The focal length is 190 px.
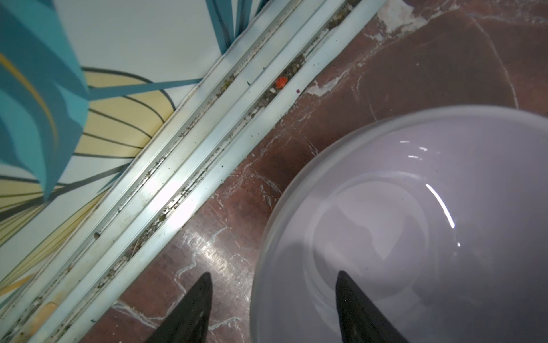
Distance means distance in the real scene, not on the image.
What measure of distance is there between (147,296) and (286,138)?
0.15 m

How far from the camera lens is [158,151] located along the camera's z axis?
179 mm

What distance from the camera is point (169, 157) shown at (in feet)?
0.59

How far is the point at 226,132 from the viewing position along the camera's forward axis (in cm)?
14.9

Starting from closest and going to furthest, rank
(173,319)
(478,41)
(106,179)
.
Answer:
(173,319), (478,41), (106,179)

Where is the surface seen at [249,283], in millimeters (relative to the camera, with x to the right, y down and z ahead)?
(-19, 79, 144)

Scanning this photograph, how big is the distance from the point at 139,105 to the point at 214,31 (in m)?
0.07

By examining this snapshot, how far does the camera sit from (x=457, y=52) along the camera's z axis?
0.417 ft

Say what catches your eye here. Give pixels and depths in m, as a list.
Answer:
- lilac bowl (415, 208): 0.120 m

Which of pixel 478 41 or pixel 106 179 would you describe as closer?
pixel 478 41

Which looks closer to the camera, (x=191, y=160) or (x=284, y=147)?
(x=284, y=147)

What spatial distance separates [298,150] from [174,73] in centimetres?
10.3

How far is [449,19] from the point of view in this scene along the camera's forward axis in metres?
0.12

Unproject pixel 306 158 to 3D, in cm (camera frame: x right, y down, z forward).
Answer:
(2.3, -0.8, 13.3)

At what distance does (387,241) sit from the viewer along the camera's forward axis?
0.13m

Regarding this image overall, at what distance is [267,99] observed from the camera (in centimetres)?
14.7

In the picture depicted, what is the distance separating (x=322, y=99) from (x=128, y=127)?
0.14 meters

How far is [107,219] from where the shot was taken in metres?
0.19
